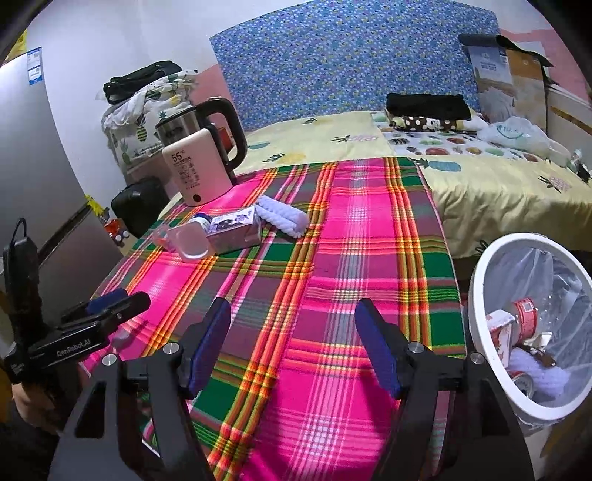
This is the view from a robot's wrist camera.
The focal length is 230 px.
Find the depth of the spot at pixel [283, 71]. In meters, please. Roughly is fine. -> approximately 1.12 metres
Is the spot at pixel [207, 188] nearer the camera than the spot at pixel [336, 379], or is it the reverse? -> the spot at pixel [336, 379]
Say how much deeper the spot at pixel [265, 187] sits than the spot at pixel [135, 366]. In meters, please. Roughly is fine. -> approximately 0.40 metres
What's the camera depth reading for the spot at pixel [406, 246]? In meters, please. Roughly is fine. -> approximately 0.24 metres
